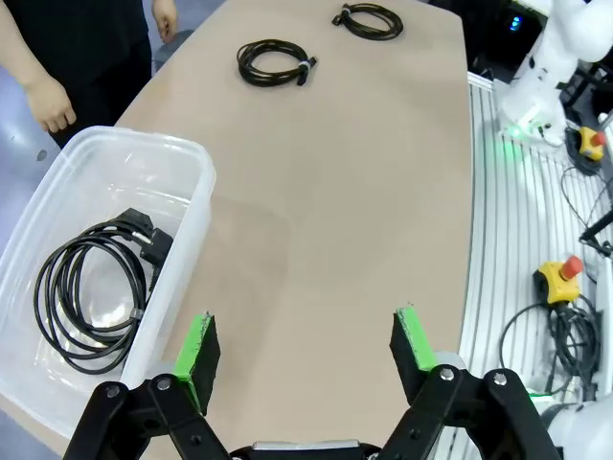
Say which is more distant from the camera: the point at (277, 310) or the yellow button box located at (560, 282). It's the yellow button box located at (560, 282).
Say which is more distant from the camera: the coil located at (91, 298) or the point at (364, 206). It's the point at (364, 206).
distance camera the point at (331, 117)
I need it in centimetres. 55 cm, roughly.
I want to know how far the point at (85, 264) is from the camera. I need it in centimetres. Roughly 40 cm from the viewpoint.
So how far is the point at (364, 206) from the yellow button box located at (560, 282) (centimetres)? Estimated: 43 cm.
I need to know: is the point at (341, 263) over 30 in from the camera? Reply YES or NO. NO.
